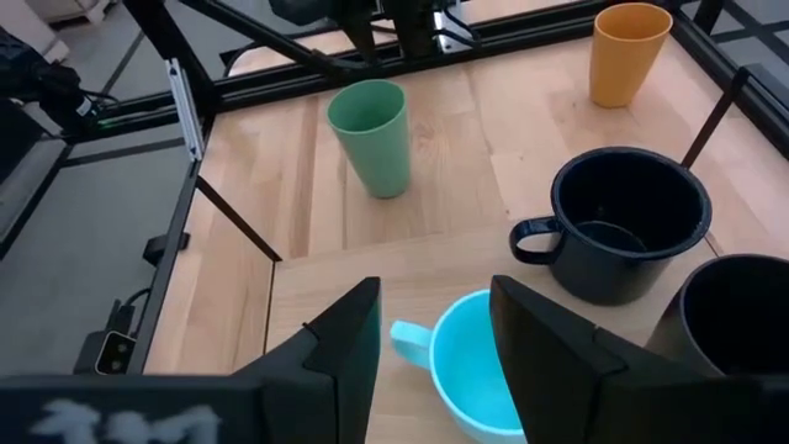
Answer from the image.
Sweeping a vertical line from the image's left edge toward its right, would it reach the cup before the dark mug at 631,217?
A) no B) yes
B
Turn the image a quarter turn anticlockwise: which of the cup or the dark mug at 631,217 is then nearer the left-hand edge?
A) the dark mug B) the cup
B
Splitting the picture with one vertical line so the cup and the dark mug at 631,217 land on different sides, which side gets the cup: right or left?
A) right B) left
B
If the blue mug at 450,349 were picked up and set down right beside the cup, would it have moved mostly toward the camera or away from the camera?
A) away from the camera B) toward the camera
A
